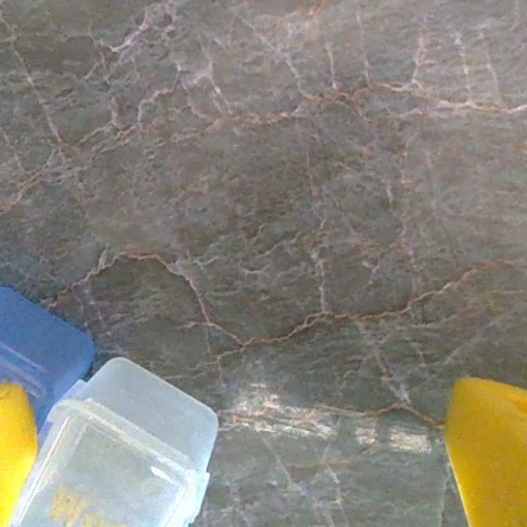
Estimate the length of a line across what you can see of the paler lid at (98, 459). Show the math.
Real size ≈ 2.9 cm
Edge pixels: (42, 440), (203, 495)
Size in the image = sqrt((203 - 42)^2 + (495 - 440)^2) = 170 px
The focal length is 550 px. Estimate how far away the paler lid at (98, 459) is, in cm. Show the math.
Distance from the camera = focal length * real size / size in the image = 550 * 2.9 / 170 = 9.4 cm
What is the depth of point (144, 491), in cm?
9.0
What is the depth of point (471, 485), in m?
0.09
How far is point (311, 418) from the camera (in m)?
0.11
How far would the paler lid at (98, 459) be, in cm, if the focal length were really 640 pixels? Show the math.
Distance from the camera = focal length * real size / size in the image = 640 * 2.9 / 170 = 10.9 cm
